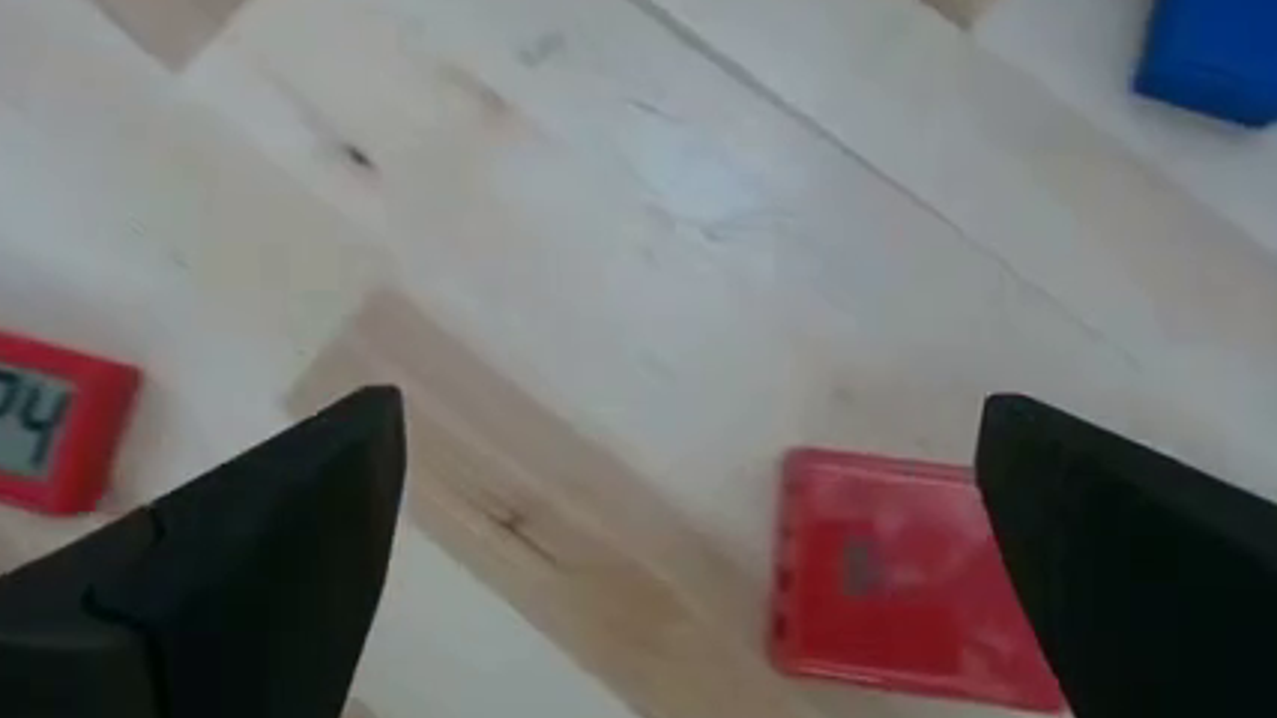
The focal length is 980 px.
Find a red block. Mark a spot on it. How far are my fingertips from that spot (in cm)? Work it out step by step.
Where the fingertips would meet: at (701, 431), depth ≈ 10.9 cm
Red block: at (910, 575), depth ≈ 19.1 cm
Forward = object depth - fingertip depth = 19.1 - 10.9 = 8.2 cm
Right of the fingertips ≈ 4.9 cm
Down from the fingertips ≈ 4.3 cm
Distance = sqrt(forward^2 + right^2 + down^2) = sqrt(8.2^2 + 4.9^2 + 4.3^2) = 10.5 cm
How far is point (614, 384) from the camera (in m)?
0.226
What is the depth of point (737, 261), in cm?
23.3
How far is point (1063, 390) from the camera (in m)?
0.227
